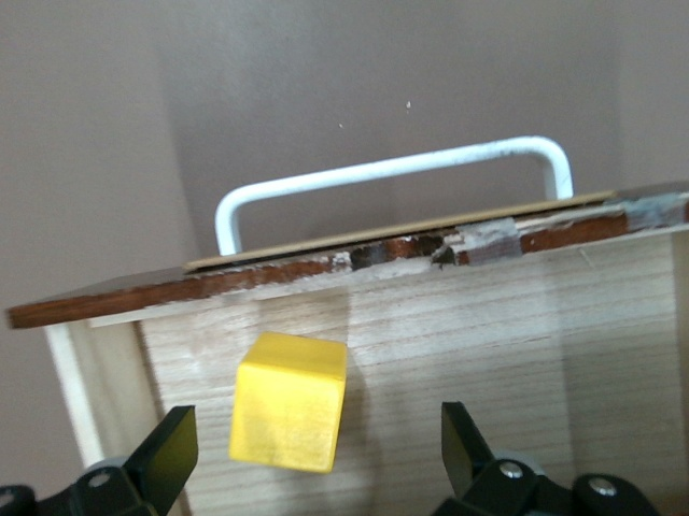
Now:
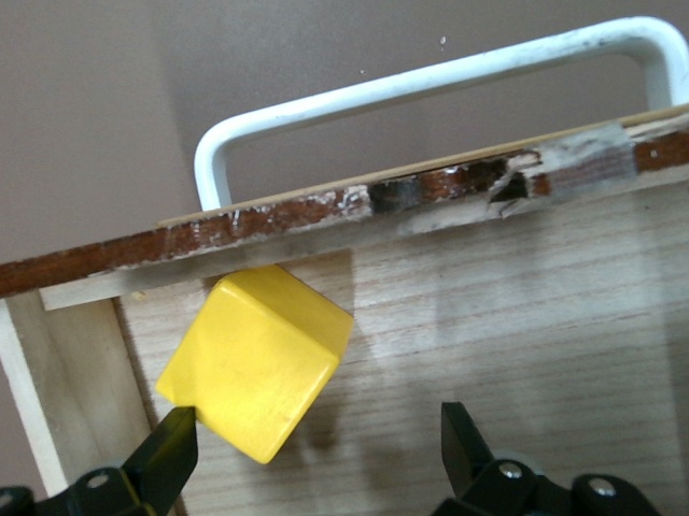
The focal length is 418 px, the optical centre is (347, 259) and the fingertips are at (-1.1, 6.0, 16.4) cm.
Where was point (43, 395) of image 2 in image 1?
[90, 394]
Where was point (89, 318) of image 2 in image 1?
[118, 333]
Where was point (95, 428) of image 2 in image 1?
[122, 421]
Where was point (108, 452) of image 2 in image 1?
[129, 441]
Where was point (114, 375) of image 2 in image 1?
[134, 379]
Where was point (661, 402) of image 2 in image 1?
[558, 403]
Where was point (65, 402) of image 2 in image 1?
[103, 401]
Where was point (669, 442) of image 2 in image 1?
[562, 432]
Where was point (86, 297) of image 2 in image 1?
[125, 318]
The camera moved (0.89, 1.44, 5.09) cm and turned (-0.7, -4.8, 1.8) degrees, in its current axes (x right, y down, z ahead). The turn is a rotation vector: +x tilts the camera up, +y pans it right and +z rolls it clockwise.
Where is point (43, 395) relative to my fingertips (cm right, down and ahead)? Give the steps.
Same point in image 1: (90, 394)
Lens distortion: small
Without the rotation = (90, 394) rotated by (0.7, 4.8, -1.8) degrees = (141, 389)
Parallax in x = 141 - 43 = 98 px
Pixels from centre = 141 - 347 = -206 px
Depth = (focal length · move right - pixels from centre · move ahead) / parallax = (418 · 0.89 - (-206) · 5.09) / 98 = (372.02 - (-1048.54)) / 98 = 1420.56 / 98 = 14.5 cm
Right of the camera ≈ -10.7 cm
Down from the camera ≈ 4.8 cm
From the fingertips = (right, down, depth) - fingertips = (-10.7, 4.8, 14.5) - (-1.1, 6.0, 16.4) = (-9.6, -1.2, -1.9) cm
Would the fingertips close on that exact spot? no
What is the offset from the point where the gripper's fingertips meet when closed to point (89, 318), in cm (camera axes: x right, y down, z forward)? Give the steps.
Same point in image 1: (118, 333)
Lens distortion: small
Without the rotation = (118, 333) rotated by (0.7, 4.8, -1.8) degrees = (164, 331)
Parallax in x = 164 - 89 = 75 px
Pixels from centre = 164 - 347 = -183 px
Depth = (focal length · move right - pixels from centre · move ahead) / parallax = (418 · 0.89 - (-183) · 5.09) / 75 = (372.02 - (-931.47)) / 75 = 1303.49 / 75 = 17.4 cm
Right of the camera = (x - centre x) · depth / focal length = (89 - 347) · 17.4 / 418 = -10.7 cm
Down from the camera = (y - centre y) · depth / focal length = (318 - 259) · 17.4 / 418 = 2.5 cm
From the fingertips = (right, down, depth) - fingertips = (-10.7, 2.5, 17.4) - (-1.1, 6.0, 16.4) = (-9.6, -3.5, 1.0) cm
Would the fingertips close on that exact spot? no
